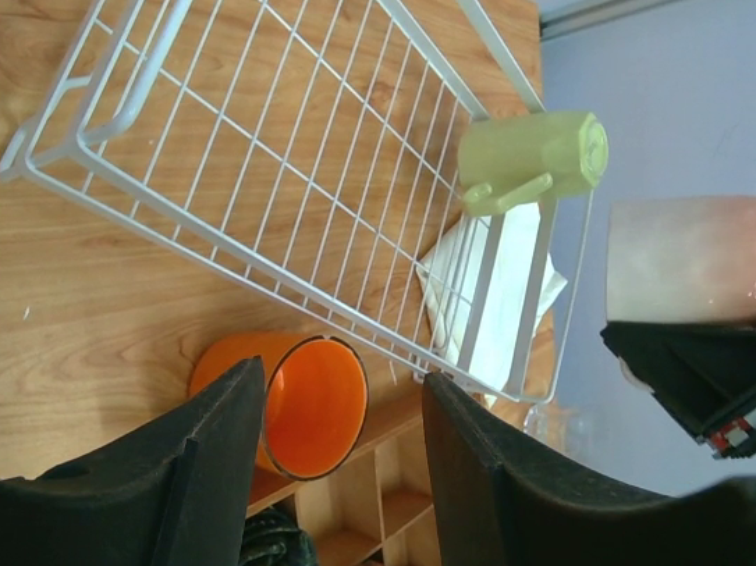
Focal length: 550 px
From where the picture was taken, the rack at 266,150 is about 389 millimetres away.
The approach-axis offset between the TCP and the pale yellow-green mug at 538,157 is 309 millimetres.
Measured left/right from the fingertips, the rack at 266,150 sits 61 millimetres left.
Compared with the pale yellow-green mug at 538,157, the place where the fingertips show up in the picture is lower.
